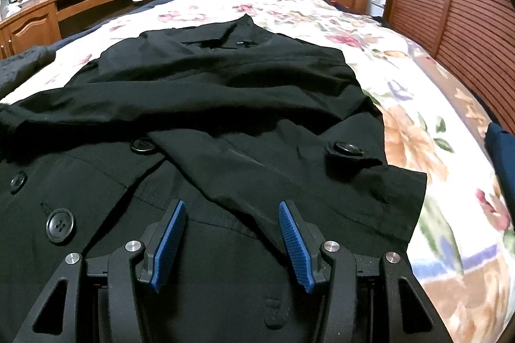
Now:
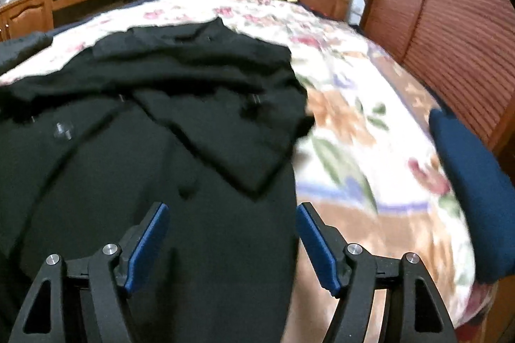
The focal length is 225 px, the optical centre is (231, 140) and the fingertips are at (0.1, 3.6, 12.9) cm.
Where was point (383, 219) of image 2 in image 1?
[467, 280]
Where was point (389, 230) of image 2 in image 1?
[471, 291]
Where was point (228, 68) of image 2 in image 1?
[288, 89]
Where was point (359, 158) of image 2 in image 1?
[440, 201]
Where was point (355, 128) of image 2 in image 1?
[429, 158]
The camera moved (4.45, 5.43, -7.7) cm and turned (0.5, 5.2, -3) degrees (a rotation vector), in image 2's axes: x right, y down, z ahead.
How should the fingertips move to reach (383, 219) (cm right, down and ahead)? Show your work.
Same point in image 1: (467, 280)
Lens distortion: too large to triangulate
Estimated depth ≈ 15.9 cm
Right of the camera ≈ 13.8 cm
Down from the camera ≈ 7.2 cm
Offset = (right, down, depth) - fingertips = (13.8, 7.2, 15.9) - (0.1, 3.6, 12.9) = (13.7, 3.6, 3.0) cm
If I closed now, would that point be between the fingertips? no
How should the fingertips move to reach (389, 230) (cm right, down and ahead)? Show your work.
Same point in image 1: (471, 291)
Lens distortion: too large to triangulate
Estimated depth ≈ 15.0 cm
Right of the camera ≈ 14.1 cm
Down from the camera ≈ 8.0 cm
Offset = (right, down, depth) - fingertips = (14.1, 8.0, 15.0) - (0.1, 3.6, 12.9) = (14.0, 4.4, 2.1) cm
If I closed now, would that point be between the fingertips? no
